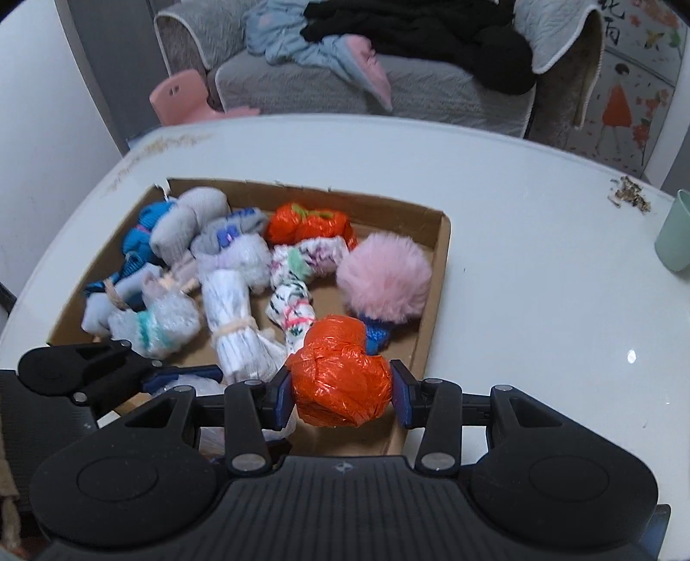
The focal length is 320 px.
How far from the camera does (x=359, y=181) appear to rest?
0.308 metres

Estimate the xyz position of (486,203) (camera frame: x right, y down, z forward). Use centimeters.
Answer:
(14.0, -10.5, 29.9)

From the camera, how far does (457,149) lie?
0.353 m

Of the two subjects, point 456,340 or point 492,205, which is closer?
point 456,340

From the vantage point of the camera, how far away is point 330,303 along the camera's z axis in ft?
0.749

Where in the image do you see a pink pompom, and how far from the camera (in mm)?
(384,276), 189 mm

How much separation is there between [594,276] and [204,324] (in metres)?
0.345

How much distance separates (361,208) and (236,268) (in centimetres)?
10.4

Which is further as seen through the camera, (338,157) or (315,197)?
(338,157)

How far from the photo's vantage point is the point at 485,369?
20.5 centimetres

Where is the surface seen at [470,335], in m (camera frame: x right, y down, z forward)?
(0.086, 0.023, 0.218)

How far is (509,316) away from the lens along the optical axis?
8.93 inches

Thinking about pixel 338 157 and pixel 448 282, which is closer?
pixel 448 282

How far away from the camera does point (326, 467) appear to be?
2.28 inches

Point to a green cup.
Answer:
(677,233)

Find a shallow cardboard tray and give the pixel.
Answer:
[436,259]

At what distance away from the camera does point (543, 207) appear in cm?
29.3

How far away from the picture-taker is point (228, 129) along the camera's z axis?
376 millimetres

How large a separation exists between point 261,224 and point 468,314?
171 mm

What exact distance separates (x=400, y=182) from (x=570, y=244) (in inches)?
7.41
